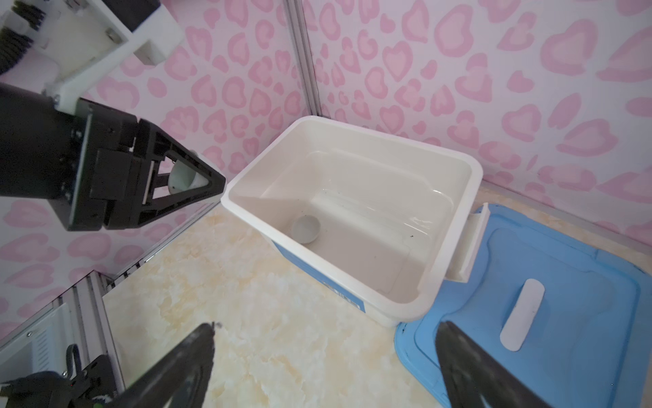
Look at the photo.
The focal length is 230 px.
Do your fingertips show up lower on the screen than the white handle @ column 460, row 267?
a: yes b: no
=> a
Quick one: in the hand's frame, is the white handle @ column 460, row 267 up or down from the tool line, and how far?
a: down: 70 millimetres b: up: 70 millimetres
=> a
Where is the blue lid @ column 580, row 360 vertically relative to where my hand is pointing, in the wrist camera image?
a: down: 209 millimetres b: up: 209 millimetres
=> a
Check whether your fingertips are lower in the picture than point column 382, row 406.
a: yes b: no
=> b
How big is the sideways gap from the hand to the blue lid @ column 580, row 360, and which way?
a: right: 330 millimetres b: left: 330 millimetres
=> a
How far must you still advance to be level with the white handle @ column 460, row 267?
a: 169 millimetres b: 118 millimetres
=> b
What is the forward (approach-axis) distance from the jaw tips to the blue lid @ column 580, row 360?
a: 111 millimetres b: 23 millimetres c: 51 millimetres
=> a
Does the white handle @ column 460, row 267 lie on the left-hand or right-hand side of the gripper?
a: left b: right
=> b
